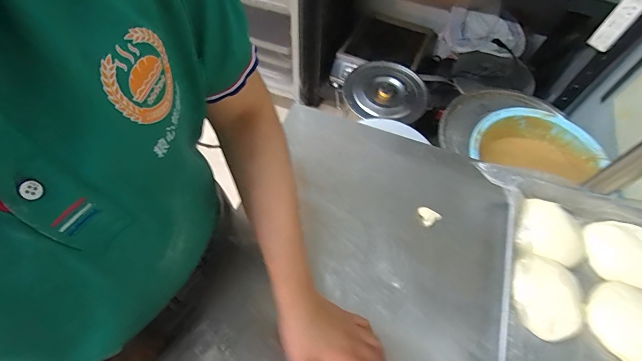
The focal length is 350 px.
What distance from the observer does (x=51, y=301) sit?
193mm

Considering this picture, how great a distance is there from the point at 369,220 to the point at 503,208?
0.229 m

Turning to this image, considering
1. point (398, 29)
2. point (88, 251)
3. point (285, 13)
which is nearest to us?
point (88, 251)

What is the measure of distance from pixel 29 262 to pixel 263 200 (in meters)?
0.215

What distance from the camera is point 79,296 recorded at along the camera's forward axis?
211 mm

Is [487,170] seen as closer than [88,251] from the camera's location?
No

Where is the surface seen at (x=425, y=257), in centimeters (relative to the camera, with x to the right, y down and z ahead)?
(15.8, 11.6, 52.1)

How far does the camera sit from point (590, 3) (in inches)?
38.13

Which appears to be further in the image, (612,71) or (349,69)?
(349,69)

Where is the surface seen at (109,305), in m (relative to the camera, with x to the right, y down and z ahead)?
(-0.150, 0.089, 0.245)

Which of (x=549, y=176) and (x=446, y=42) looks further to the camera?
(x=446, y=42)

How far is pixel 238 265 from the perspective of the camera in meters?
0.502

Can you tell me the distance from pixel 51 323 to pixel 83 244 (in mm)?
53

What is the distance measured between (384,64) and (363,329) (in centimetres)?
123.3

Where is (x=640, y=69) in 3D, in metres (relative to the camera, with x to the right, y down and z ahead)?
(0.930, -0.324, 1.006)

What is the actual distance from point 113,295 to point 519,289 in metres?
0.481

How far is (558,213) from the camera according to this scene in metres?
0.525

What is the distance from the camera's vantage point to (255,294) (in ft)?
1.596

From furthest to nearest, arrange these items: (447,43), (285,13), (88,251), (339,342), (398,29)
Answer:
(398,29)
(447,43)
(285,13)
(339,342)
(88,251)

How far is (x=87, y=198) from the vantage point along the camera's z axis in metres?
0.191

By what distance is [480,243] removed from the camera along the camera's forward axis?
538mm

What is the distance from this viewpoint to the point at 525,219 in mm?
515

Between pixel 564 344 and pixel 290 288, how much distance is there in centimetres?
37.9
